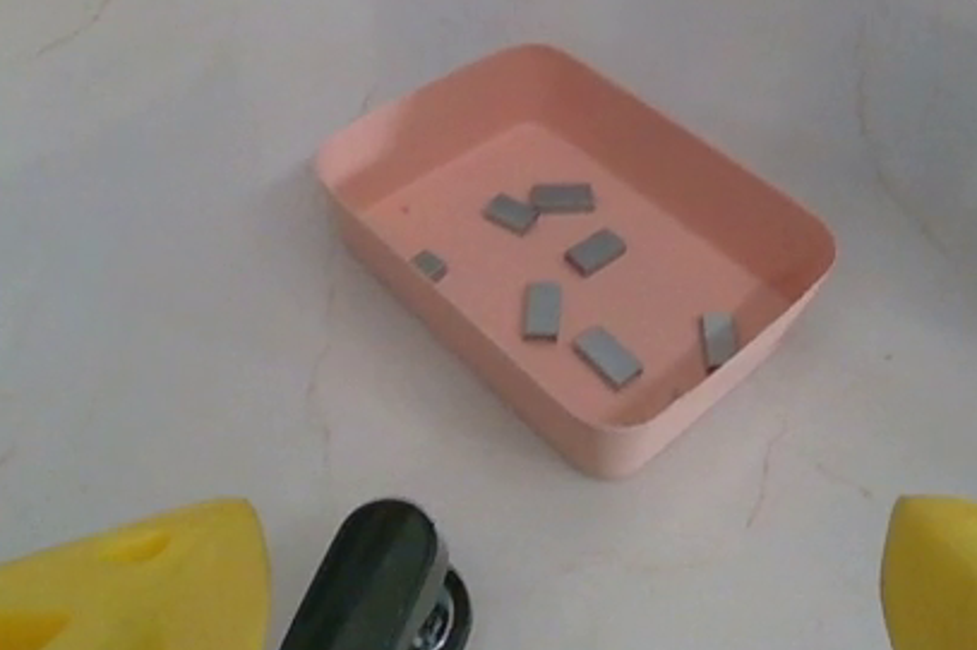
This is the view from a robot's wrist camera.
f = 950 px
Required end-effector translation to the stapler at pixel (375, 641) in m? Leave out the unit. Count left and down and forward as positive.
(+0.047, +0.126, +0.090)
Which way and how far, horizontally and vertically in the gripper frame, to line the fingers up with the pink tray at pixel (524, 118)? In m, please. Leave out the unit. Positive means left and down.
(+0.021, +0.090)
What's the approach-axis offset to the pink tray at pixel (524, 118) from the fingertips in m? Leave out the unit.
0.352
